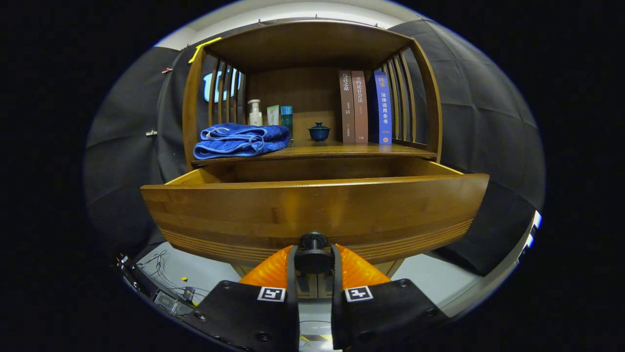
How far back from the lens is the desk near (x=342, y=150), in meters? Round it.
0.29 m.
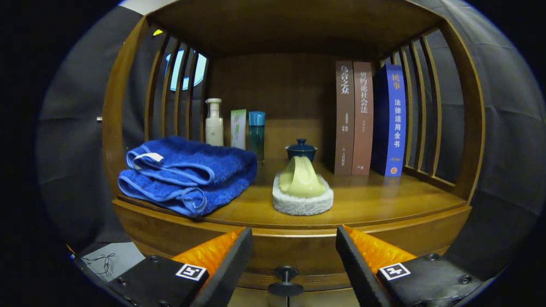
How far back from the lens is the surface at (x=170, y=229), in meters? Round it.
0.17 m.
